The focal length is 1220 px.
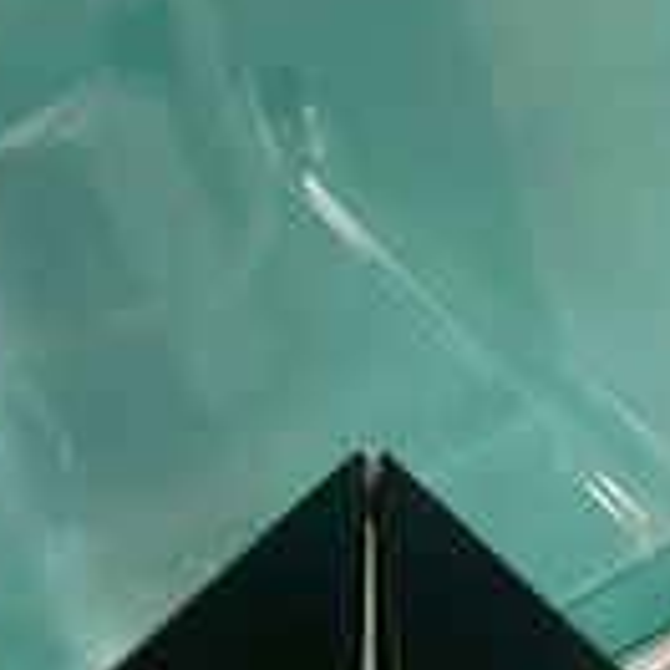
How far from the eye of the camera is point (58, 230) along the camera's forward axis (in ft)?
0.941

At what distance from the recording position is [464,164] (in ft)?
1.016

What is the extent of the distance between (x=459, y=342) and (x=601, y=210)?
0.052 meters

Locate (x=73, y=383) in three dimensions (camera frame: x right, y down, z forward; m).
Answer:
(-0.064, 0.012, 0.304)

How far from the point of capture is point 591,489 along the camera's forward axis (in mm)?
366

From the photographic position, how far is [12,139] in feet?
0.901

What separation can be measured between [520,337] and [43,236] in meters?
0.131

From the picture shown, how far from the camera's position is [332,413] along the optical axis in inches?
12.94

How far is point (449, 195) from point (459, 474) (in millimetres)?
85

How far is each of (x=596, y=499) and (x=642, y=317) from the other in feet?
0.196

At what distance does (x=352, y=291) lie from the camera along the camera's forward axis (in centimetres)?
31.5

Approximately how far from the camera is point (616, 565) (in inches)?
14.99

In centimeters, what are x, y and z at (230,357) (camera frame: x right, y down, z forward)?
(-2.7, 0.6, 31.3)

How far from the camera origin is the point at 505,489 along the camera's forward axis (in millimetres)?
356

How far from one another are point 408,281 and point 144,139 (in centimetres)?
7.9

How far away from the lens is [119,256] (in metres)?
0.293

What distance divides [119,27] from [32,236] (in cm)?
5.3

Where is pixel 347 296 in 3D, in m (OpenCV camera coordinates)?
(0.003, -0.010, 0.316)
